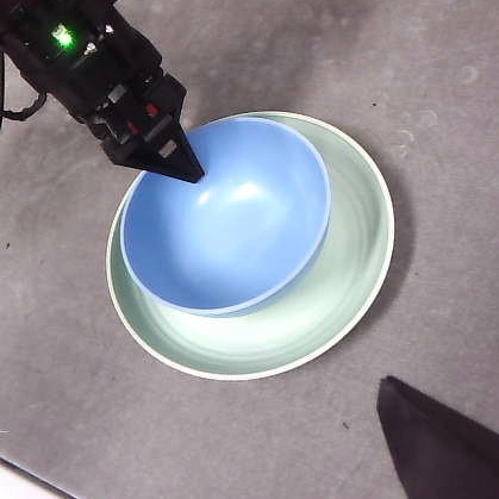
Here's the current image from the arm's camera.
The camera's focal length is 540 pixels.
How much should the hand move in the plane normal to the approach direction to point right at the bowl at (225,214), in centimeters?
3.2 cm to the right and 3.5 cm down
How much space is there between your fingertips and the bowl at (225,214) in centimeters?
27.9 cm
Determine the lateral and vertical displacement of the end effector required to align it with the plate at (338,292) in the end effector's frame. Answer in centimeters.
10.1 cm to the right and 6.9 cm down
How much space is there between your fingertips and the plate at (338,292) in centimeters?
24.5 cm
